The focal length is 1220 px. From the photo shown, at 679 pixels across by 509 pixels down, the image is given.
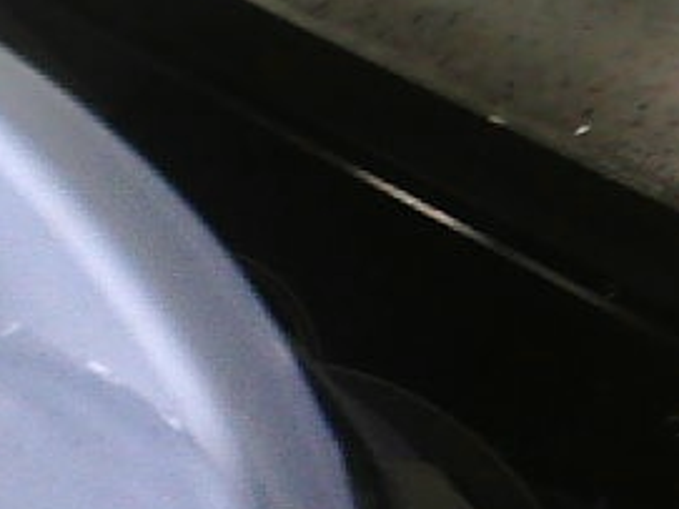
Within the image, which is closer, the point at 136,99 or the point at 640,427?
the point at 640,427

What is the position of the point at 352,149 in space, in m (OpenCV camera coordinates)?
(0.004, -0.030, 0.349)

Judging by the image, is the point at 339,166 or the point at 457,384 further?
the point at 339,166

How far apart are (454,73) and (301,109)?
0.150 ft

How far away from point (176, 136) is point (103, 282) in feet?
0.90

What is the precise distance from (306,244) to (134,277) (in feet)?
0.80

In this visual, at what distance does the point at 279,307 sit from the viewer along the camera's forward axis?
341 mm

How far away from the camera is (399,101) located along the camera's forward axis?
0.35 metres

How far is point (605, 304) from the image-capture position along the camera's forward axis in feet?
1.02

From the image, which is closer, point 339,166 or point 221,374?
point 221,374

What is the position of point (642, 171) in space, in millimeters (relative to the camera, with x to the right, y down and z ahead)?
(80, -22, 322)

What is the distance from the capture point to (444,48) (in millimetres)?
353

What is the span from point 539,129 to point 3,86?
242 mm

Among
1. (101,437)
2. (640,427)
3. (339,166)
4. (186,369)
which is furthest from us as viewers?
(339,166)

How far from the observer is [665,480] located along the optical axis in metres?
0.29

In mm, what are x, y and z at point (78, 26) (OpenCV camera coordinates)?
(-84, -73, 394)

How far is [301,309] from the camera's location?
13.33 inches

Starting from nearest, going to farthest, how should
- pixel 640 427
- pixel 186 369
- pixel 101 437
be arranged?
pixel 186 369
pixel 101 437
pixel 640 427

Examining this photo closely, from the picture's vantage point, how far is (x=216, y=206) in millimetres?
358

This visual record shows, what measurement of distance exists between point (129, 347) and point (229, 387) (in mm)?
58

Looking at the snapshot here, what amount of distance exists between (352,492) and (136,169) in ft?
0.12

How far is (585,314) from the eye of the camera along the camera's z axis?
1.022 ft

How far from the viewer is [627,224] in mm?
315
